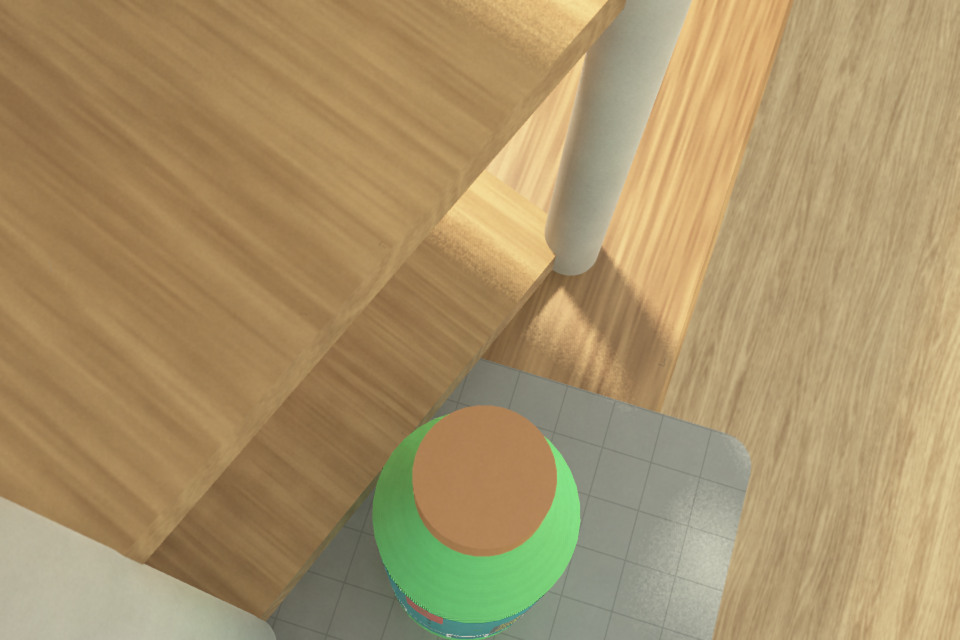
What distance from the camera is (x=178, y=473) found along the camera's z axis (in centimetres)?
20.7

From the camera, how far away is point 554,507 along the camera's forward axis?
26.0cm

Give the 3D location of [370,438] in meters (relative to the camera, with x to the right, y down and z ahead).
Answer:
(-0.037, 0.040, 0.380)

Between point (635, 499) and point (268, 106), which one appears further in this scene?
point (635, 499)

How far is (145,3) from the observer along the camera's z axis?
0.782 feet

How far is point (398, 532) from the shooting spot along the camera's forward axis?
0.264 m

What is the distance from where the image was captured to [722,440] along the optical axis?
0.399 meters

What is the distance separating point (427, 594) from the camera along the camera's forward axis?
10.56 inches

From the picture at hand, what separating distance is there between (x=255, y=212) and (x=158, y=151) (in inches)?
0.94

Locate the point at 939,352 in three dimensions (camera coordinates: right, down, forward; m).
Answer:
(0.550, 0.039, 1.360)

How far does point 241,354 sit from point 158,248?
0.090 feet

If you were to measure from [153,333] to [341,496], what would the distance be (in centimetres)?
16.8

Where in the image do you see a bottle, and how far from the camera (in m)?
(474, 520), 0.232 m

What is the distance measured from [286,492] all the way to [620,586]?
4.57 inches

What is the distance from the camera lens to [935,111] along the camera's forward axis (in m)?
1.464

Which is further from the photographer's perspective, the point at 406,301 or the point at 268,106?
the point at 406,301

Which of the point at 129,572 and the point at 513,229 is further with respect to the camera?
the point at 513,229

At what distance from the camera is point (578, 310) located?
1.356 ft
